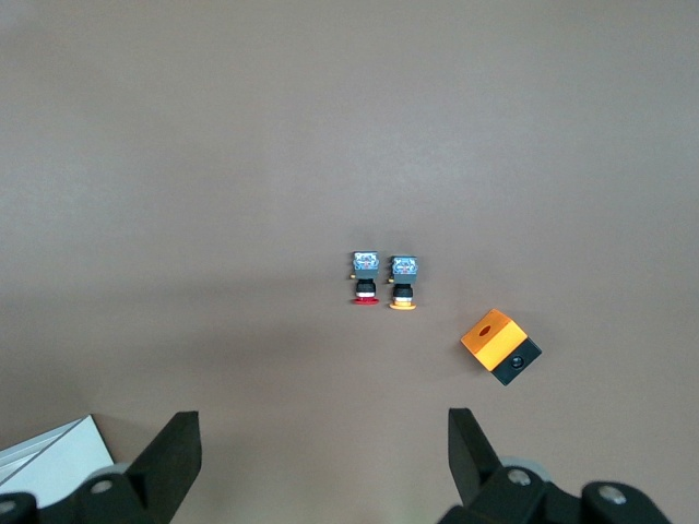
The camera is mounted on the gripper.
- camera-to-surface at column 154, row 340 distance (centimetres): 64.0
- 3D distance between the surface at column 98, row 373 and the surface at column 554, row 416 (centimetres): 71.7
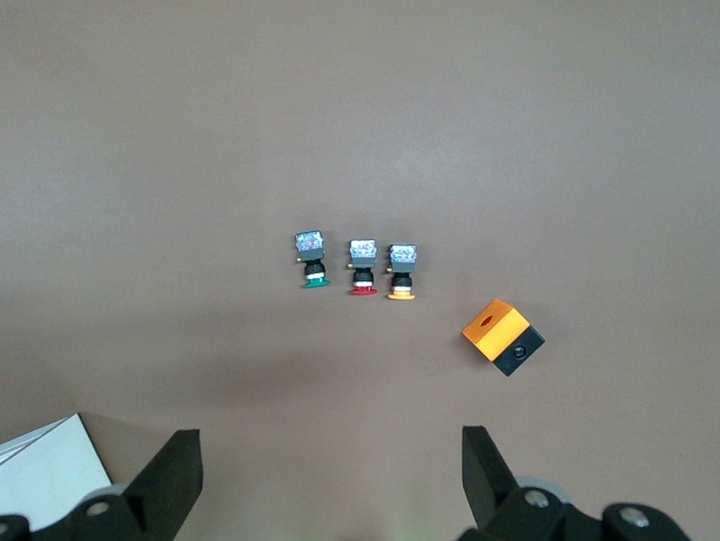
- camera-to-surface at column 183, row 470 distance (centimetres): 13.6
- 3D distance between the surface at column 644, row 503 and the surface at column 705, row 58 (centimetres): 67.6
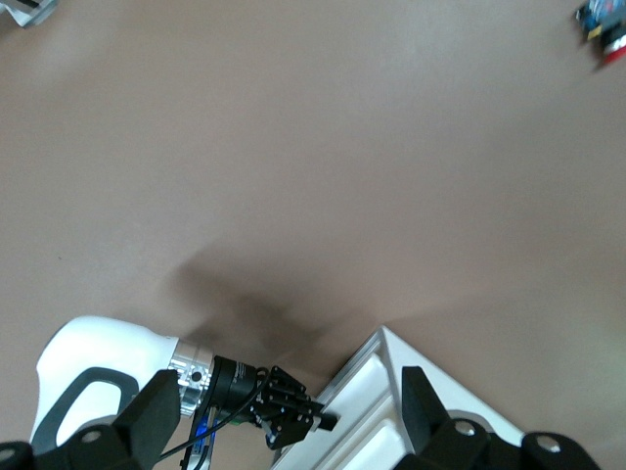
- camera-to-surface at column 552, row 172 distance (centimetres): 50.8
- 3D distance between the surface at column 555, row 91 and the surface at column 293, row 195 (centimetres): 36.9
